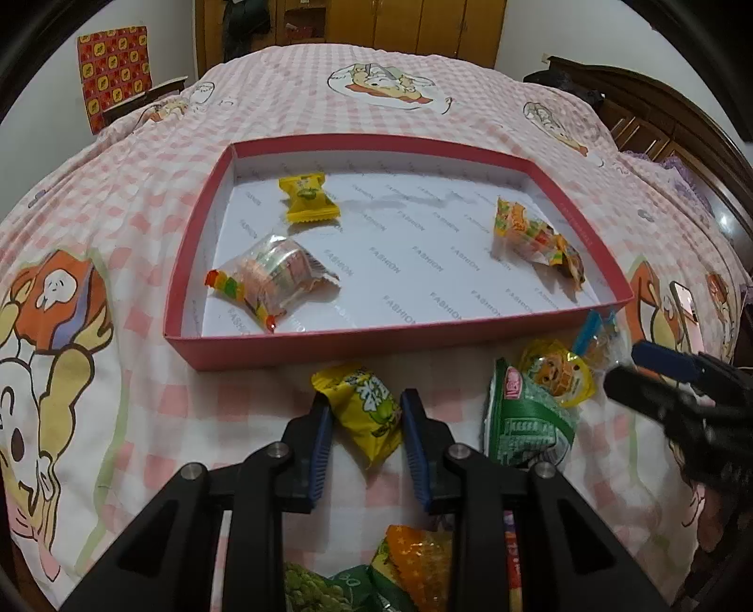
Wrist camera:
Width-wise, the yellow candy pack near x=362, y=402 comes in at 2.2 centimetres.
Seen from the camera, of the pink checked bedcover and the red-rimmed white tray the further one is the red-rimmed white tray.
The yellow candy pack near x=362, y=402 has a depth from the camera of 10.3 centimetres.
